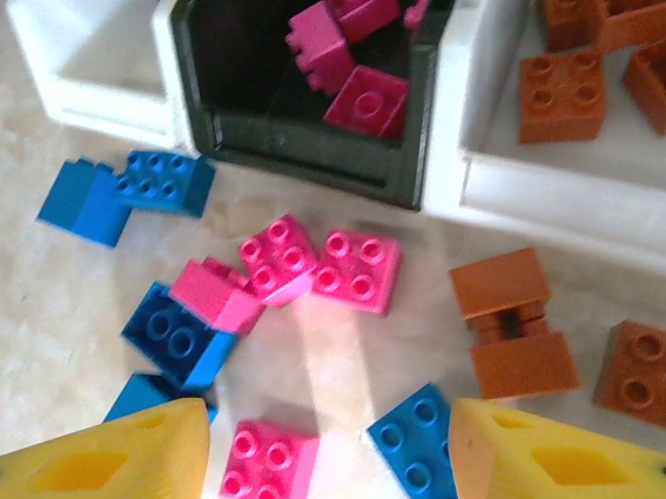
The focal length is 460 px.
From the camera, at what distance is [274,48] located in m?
0.251

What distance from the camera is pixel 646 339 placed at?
0.517 ft

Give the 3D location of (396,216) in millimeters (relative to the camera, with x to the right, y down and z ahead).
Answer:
(30, -16, 222)

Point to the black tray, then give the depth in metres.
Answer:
(304,155), 0.206 metres

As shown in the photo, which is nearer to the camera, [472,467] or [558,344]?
[472,467]

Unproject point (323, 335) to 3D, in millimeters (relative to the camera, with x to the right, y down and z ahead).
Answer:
(-4, 40, 216)

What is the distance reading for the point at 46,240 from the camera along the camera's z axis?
0.963 ft

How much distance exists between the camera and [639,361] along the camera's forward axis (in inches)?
6.11

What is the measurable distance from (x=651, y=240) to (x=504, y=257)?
0.151 ft

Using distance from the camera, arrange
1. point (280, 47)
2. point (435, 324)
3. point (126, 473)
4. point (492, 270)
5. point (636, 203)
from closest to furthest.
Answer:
point (126, 473) → point (636, 203) → point (492, 270) → point (435, 324) → point (280, 47)

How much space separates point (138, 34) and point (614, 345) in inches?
12.94

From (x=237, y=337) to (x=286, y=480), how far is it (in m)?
0.071

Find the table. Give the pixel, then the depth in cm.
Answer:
[21, 280], 29.0 cm

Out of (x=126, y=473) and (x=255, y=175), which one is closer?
(x=126, y=473)

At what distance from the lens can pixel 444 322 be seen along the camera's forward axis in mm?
201

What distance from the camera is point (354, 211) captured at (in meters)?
0.230

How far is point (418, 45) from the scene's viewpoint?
15.4 cm

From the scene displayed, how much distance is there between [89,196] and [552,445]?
25.0cm

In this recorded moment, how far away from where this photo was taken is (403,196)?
0.187m
